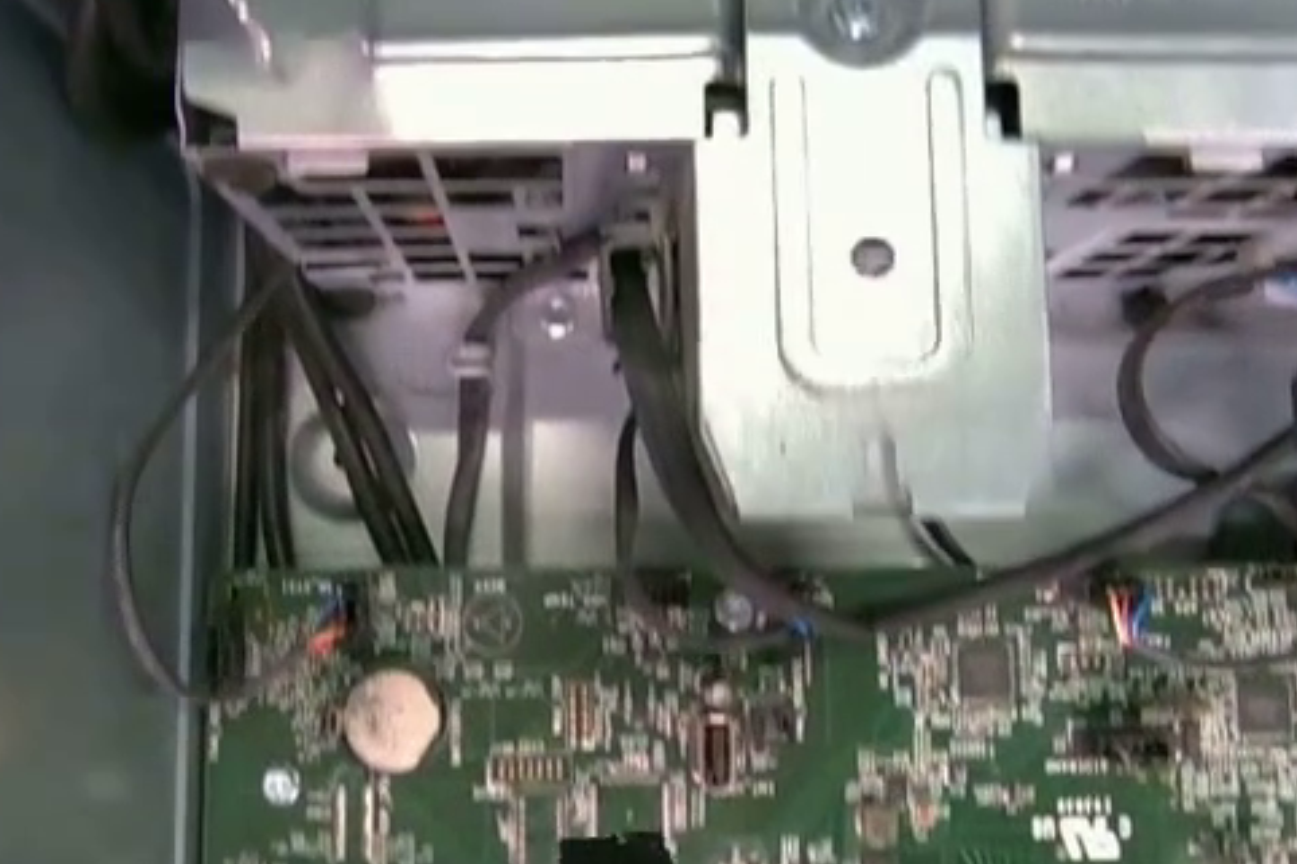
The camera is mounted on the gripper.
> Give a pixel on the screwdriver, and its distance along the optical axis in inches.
The camera can't see the screwdriver from here.
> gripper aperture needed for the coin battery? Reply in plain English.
It measures about 0.8 inches.
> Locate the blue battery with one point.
I can't see the blue battery here.
